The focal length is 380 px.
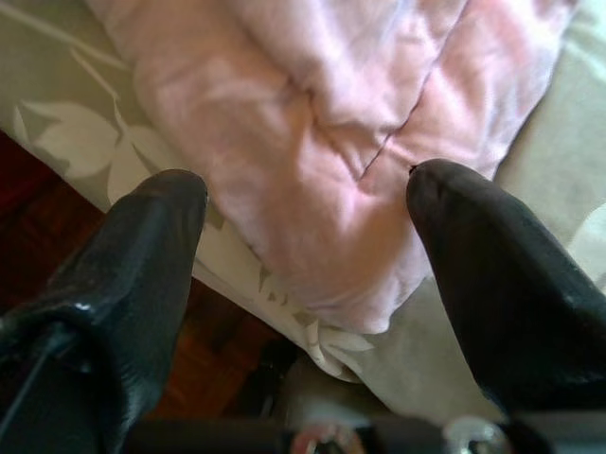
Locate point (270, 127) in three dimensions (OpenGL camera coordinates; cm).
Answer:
(-0.8, 2.6, -10.3)

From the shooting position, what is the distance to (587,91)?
128 mm

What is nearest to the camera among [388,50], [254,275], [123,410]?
[123,410]

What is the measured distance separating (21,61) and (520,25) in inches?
7.08

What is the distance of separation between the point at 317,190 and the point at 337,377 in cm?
11.0

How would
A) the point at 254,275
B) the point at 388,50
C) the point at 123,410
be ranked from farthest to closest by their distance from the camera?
1. the point at 254,275
2. the point at 388,50
3. the point at 123,410

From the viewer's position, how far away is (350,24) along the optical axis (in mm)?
95

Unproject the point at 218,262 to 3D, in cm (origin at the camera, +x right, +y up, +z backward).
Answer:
(-3.4, -1.6, -15.7)

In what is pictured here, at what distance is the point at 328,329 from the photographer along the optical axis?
0.154 meters

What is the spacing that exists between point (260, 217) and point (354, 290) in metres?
0.037

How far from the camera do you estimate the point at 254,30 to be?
0.313 feet

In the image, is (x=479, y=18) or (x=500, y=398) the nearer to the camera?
(x=500, y=398)

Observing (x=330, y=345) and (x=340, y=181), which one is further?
(x=330, y=345)

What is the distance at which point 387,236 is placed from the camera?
0.111 meters

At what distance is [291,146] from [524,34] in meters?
0.082

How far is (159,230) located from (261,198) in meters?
0.047

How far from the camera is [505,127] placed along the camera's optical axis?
12.0 cm

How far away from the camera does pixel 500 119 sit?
118mm

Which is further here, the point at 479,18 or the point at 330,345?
the point at 330,345

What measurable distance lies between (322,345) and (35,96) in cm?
15.7

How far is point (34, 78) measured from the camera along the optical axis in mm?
149

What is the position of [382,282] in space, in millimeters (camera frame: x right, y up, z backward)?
(25, -17, -113)

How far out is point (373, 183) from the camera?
0.108m
